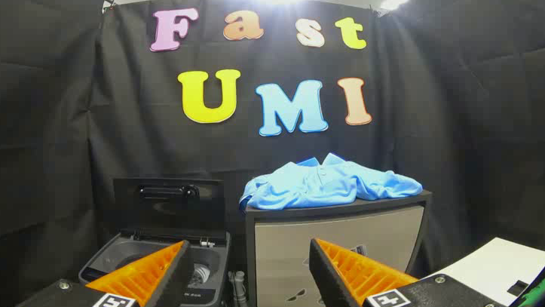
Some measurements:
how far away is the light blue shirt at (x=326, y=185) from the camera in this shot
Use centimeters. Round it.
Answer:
Looking through the camera, the light blue shirt at (x=326, y=185) is about 52 cm away.
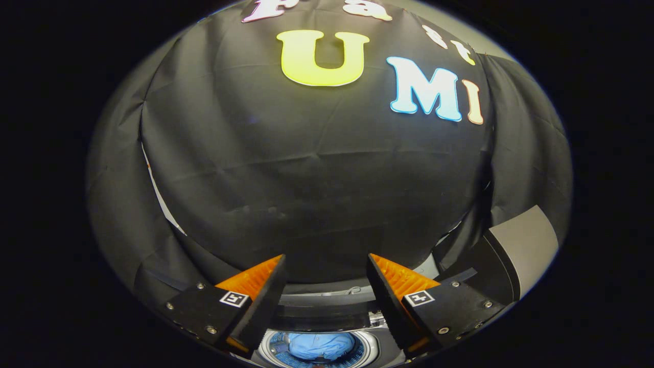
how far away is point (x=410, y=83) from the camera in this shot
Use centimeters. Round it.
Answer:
Looking through the camera, point (x=410, y=83) is about 46 cm away.
